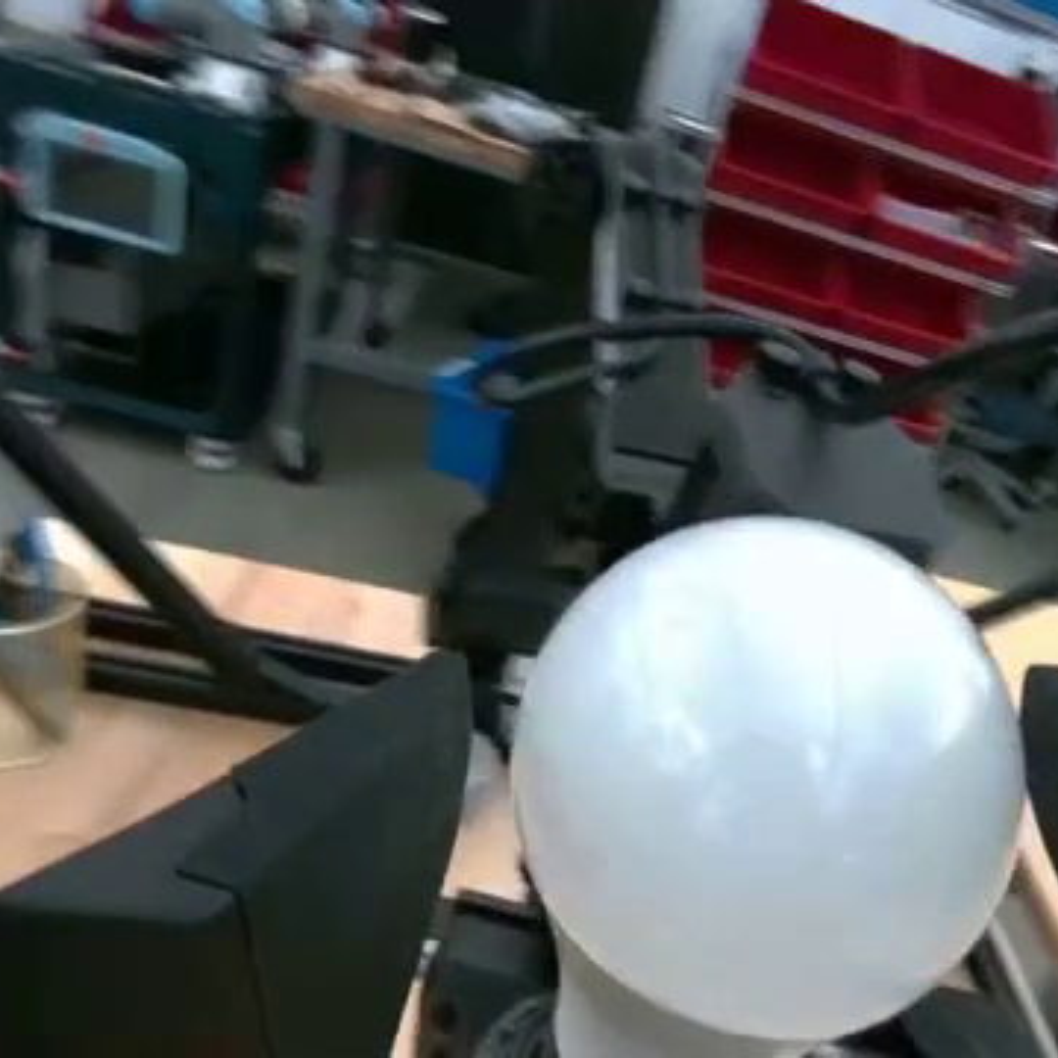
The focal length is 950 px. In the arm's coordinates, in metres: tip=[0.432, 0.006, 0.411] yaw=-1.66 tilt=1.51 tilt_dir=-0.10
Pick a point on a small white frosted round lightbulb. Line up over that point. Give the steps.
Small white frosted round lightbulb: at (771, 771)
Going straight down, the gripper lands at: (752, 694)
Error right in the image ≈ 0.000 m
Error up in the image ≈ -0.015 m
Image right, in the arm's axes = (cos(yaw), sin(yaw)) = (cos(-1.66), sin(-1.66)) = (-0.089, -0.996)
Image up, in the arm's axes = (-sin(yaw), cos(yaw)) = (0.996, -0.089)
Move = error right × image right + error up × image up = 0.000 × (-0.089, -0.996) + (-0.015) × (0.996, -0.089) = (-0.015, 0.001) m
Goal = tip + move = (0.432, 0.006) + (-0.015, 0.001) = (0.417, 0.007) m
Length of the move = √((-0.015)² + 0.001²) = 0.015 m
Lined up before moving (within 0.02 m)? 0.015 < 0.02, so yes
